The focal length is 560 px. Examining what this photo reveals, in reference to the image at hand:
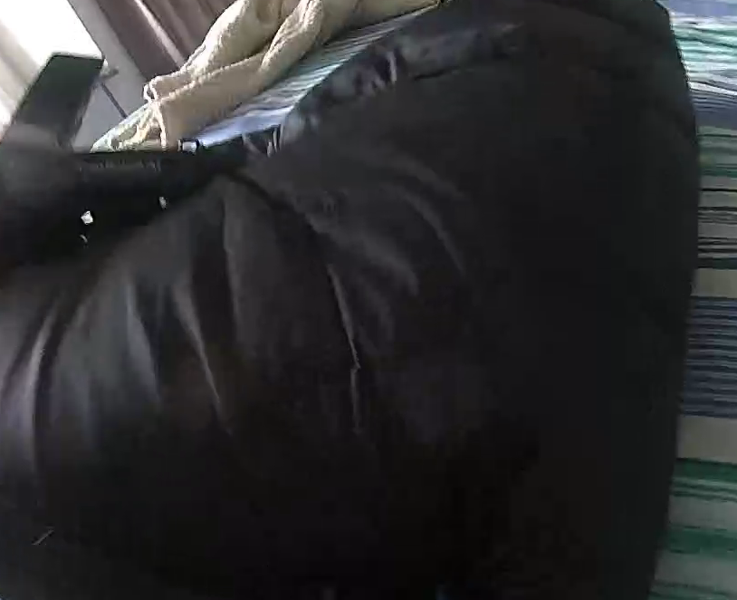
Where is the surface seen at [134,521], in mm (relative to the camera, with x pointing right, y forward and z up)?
(-46, 95, -41)

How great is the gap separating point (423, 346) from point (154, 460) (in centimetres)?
5.4

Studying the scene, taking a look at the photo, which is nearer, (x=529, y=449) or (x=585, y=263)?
(x=529, y=449)

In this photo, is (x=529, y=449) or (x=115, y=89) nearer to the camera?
(x=529, y=449)

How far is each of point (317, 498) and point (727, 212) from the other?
224 millimetres

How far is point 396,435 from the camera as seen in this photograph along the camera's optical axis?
0.313 ft

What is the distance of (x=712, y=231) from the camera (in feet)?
0.687

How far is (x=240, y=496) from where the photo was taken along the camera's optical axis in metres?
0.095

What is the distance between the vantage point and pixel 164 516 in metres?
0.095

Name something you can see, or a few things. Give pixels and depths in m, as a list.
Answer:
- beige blanket [302, 20]: 0.704 m
- jacket [349, 327]: 0.103 m

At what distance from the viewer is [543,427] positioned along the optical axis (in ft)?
0.328

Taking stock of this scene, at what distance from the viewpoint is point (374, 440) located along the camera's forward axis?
0.096 m

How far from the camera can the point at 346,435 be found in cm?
9.6

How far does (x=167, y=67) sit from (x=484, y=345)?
7.550 feet

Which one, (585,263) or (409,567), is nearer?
(409,567)

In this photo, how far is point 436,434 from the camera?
9.5cm

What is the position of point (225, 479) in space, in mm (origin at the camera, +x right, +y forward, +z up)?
(-26, 95, -31)

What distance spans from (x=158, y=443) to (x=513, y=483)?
6.7 cm
